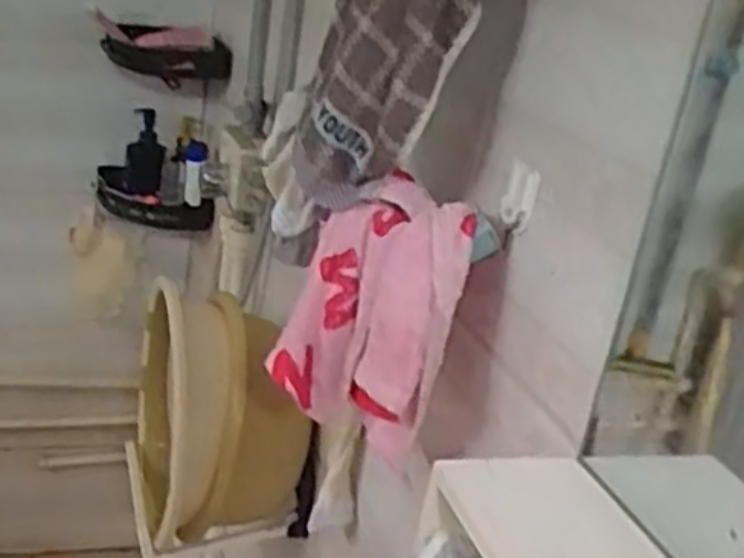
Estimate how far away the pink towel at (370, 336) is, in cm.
71.9
